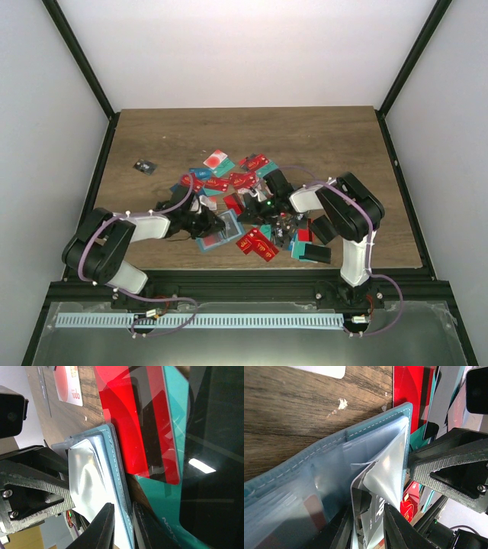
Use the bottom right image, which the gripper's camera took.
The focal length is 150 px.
[request] Distance between end-effector fingertips and the wallet located at 358,442, in millimeters? Tell me briefly.
[reply] About 47 mm.
